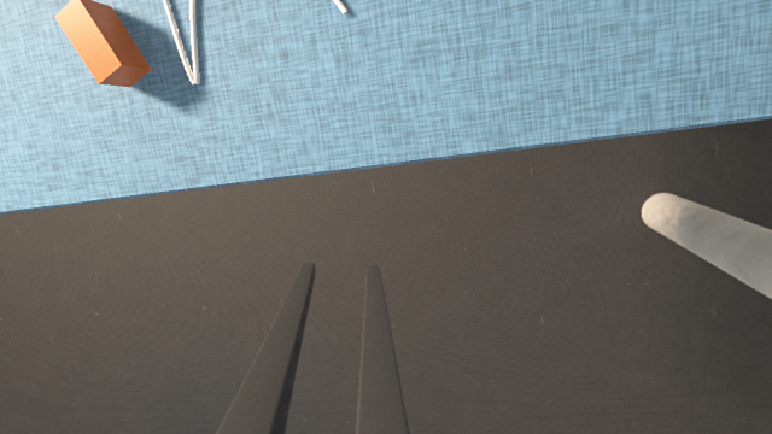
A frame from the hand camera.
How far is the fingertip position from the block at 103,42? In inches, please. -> 9.4 in.
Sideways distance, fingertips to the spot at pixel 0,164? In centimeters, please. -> Left by 28.2 cm.
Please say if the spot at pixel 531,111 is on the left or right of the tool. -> Right.
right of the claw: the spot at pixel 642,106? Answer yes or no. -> Yes.
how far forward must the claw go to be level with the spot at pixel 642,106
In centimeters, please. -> 13.3 cm.
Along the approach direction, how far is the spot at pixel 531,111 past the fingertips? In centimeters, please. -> 14.2 cm.
